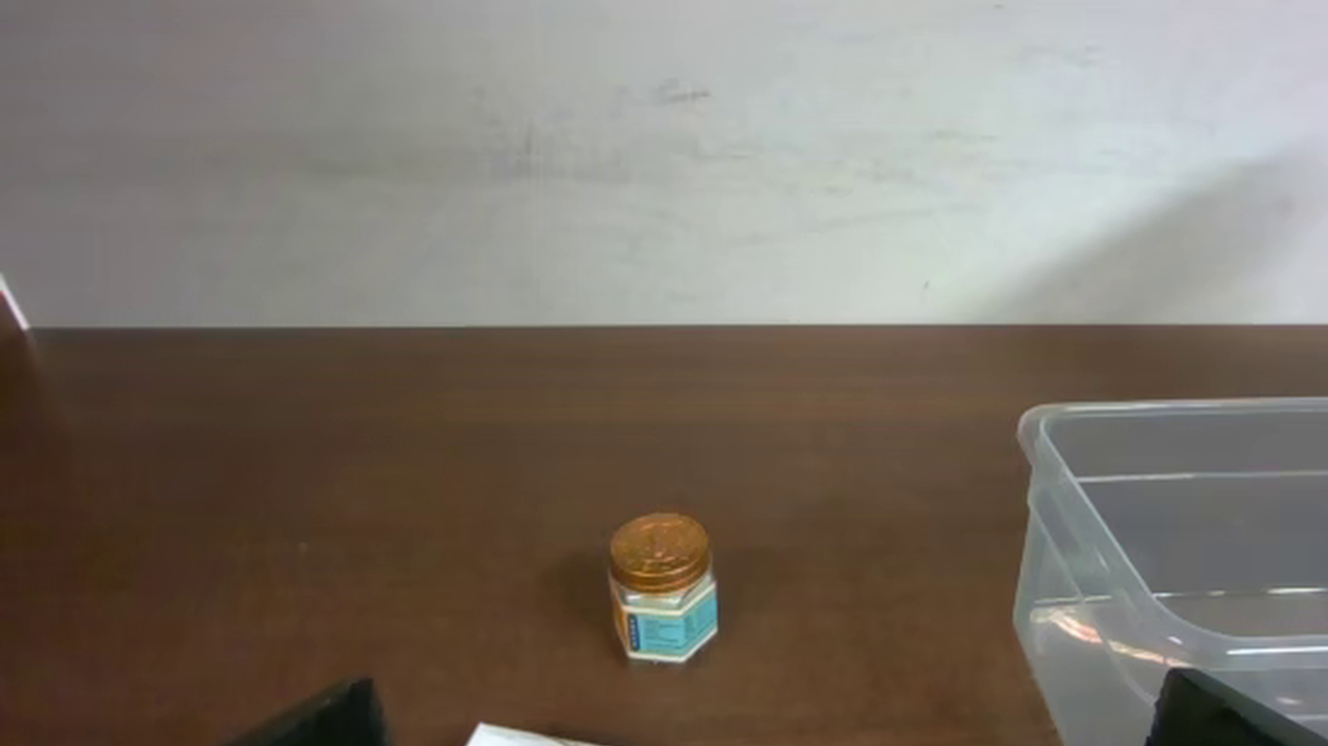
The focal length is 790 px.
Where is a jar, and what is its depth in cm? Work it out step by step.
Pixel: (660, 546)
Opposite edges: (659, 514), (668, 661)
Size in pixels = √((668 - 659)² + (661 - 514)²) = 147 px
Real size ≈ 6.0 cm
Distance from the camera = focal length × real size / size in pixels = 790 × 6.0 / 147 = 32.2 cm
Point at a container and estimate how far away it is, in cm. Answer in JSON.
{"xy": [1290, 543], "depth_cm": 35.1}
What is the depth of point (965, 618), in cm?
34.7
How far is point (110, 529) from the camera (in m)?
0.40
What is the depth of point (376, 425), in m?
0.49
